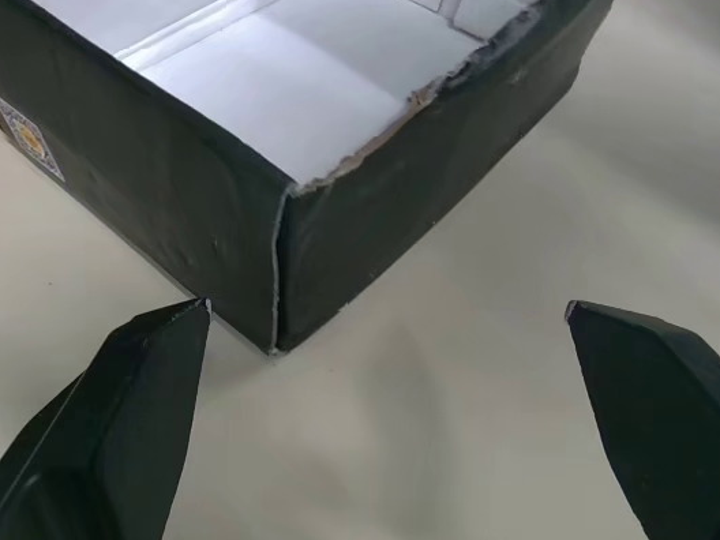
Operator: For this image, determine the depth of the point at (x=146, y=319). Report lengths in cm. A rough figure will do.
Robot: 8 cm.
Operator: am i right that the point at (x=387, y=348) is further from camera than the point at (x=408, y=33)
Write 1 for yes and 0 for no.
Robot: 0
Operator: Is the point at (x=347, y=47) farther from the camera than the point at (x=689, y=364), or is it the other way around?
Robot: The point at (x=347, y=47).
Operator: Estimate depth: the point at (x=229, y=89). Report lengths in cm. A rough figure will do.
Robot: 21 cm.
